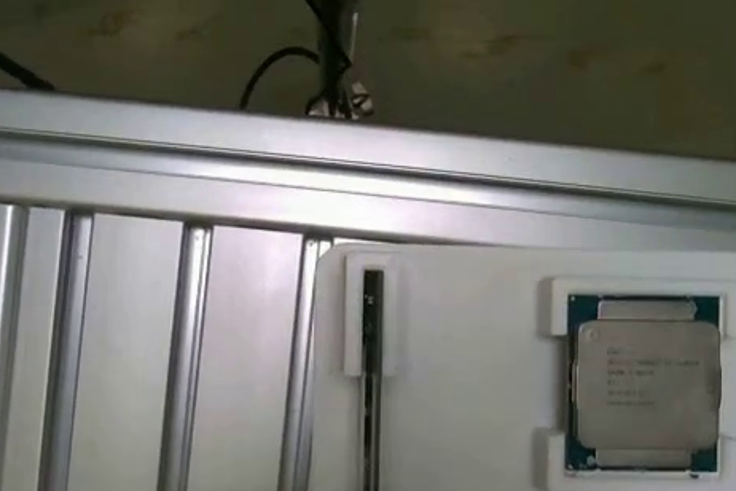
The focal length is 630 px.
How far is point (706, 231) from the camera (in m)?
0.201
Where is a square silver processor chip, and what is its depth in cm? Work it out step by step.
Position in the image: (647, 377)
Edge pixels: (574, 386), (719, 386)
Span in pixels = 719 − 574 = 145 px
Physical span ≈ 4.1 cm
Depth = focal length × physical span ÷ span in pixels = 630 × 4.1 ÷ 145 = 17.8 cm
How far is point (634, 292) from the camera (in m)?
0.184
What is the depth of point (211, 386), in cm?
20.4
